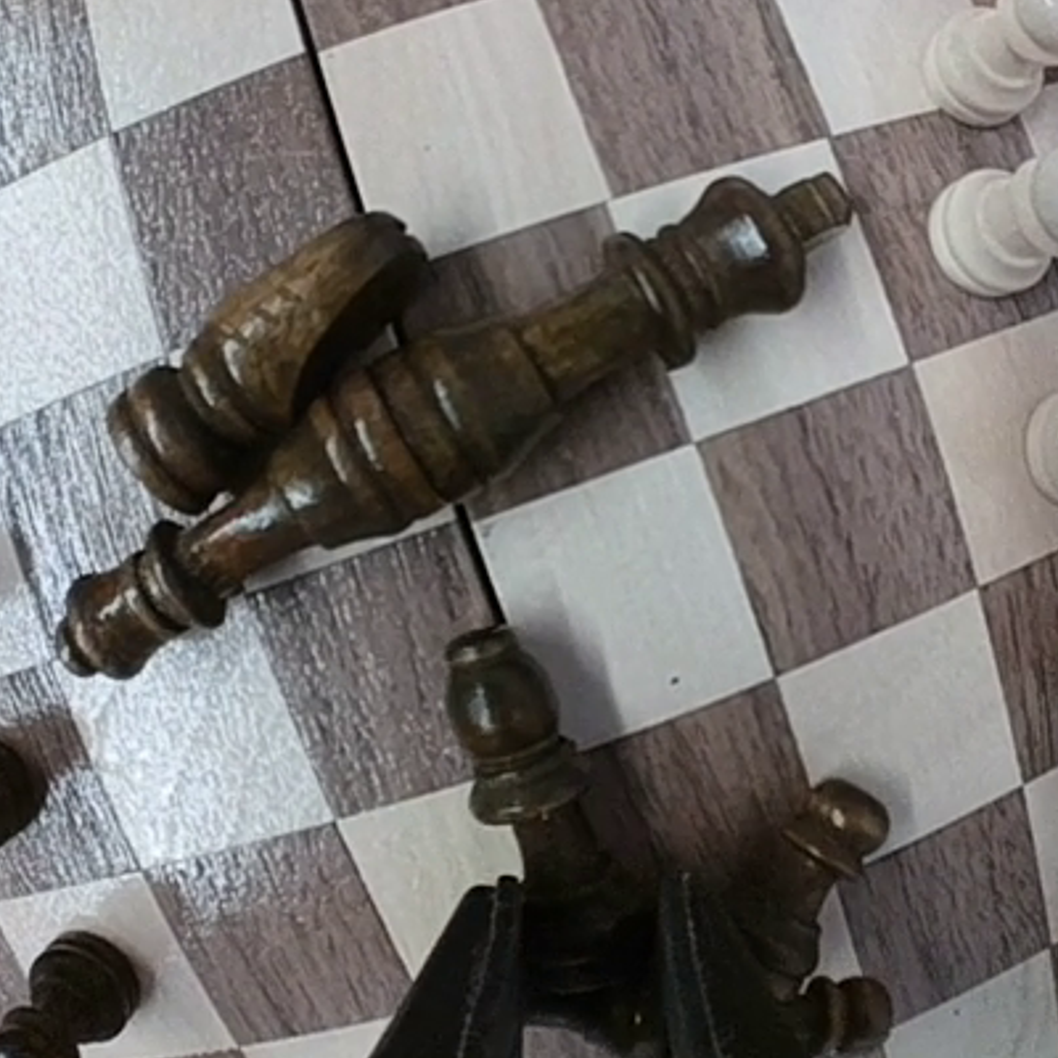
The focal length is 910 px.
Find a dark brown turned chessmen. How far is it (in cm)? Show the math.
Position in the image: (448, 408)
Opposite edges: (411, 344), (484, 479)
Size in the image = √((484 - 411)² + (479 - 344)²) = 153 px
True size ≈ 1.5 cm
Depth = focal length · true size / size in the image = 910 · 1.5 / 153 = 8.9 cm
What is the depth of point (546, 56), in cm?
10.4
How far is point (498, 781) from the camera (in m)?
0.094
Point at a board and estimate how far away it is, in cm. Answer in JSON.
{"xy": [784, 567], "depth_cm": 10.8}
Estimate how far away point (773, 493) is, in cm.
10.8
